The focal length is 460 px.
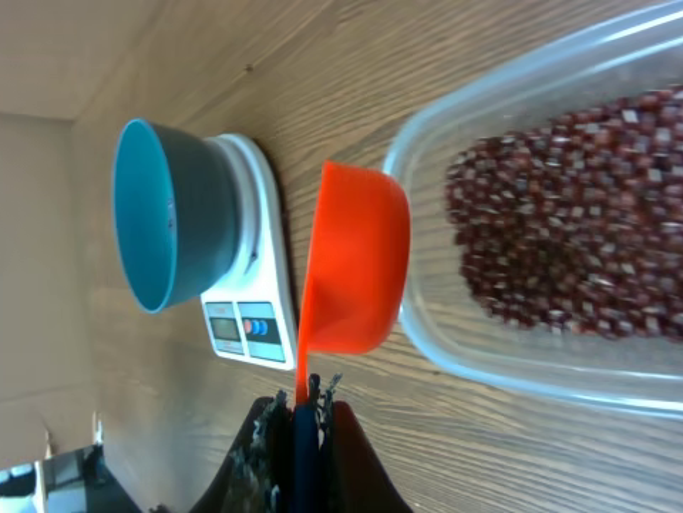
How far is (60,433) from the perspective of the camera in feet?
3.397

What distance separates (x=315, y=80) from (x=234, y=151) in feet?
0.308

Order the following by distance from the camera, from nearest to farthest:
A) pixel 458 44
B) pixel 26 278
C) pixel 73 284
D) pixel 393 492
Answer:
pixel 393 492, pixel 458 44, pixel 26 278, pixel 73 284

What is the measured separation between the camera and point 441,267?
285mm

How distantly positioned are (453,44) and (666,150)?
137 millimetres

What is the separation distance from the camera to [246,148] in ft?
1.311

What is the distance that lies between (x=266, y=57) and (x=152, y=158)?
147 mm

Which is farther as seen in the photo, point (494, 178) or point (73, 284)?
point (73, 284)

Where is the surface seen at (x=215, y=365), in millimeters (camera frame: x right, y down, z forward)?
(-149, 129, 540)

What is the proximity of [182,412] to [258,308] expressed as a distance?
1.047ft

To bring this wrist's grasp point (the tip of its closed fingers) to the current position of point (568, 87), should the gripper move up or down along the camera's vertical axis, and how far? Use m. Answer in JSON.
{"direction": "up", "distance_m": 0.094}

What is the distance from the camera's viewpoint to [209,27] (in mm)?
482

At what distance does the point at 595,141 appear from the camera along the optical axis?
0.601 feet

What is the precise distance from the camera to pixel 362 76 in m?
0.320

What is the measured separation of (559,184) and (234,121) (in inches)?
13.64

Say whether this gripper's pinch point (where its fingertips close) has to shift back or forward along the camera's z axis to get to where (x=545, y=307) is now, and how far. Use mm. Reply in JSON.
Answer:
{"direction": "forward", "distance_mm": 110}

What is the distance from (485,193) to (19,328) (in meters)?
1.109

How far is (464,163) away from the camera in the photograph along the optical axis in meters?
0.221

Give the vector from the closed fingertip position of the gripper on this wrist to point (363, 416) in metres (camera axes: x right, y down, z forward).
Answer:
(0.021, 0.086, 0.255)

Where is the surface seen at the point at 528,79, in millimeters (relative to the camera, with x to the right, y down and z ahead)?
(65, -62, 164)

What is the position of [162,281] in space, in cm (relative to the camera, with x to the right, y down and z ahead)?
(-17.6, 2.4, 44.5)

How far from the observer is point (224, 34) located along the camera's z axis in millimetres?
461

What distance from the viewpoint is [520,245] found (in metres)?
0.210

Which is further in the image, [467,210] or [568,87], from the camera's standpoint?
[467,210]

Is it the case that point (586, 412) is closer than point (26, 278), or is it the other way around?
point (586, 412)

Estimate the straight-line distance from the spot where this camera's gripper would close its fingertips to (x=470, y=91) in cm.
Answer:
13.9

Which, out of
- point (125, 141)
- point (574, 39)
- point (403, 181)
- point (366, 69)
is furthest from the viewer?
point (125, 141)
